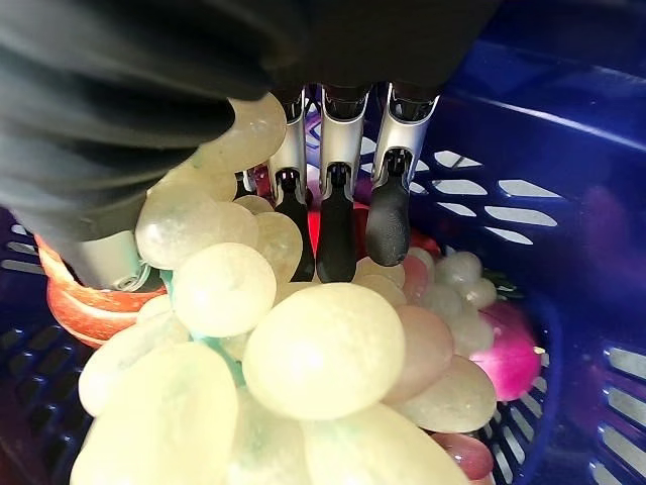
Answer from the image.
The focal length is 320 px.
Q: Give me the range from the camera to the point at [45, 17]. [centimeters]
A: around 3 cm
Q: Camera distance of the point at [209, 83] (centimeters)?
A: around 5 cm
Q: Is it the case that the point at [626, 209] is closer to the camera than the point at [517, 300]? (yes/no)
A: yes
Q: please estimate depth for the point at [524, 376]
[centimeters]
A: around 18 cm
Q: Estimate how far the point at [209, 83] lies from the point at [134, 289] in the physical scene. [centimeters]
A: around 6 cm
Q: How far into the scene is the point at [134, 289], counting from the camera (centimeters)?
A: around 8 cm
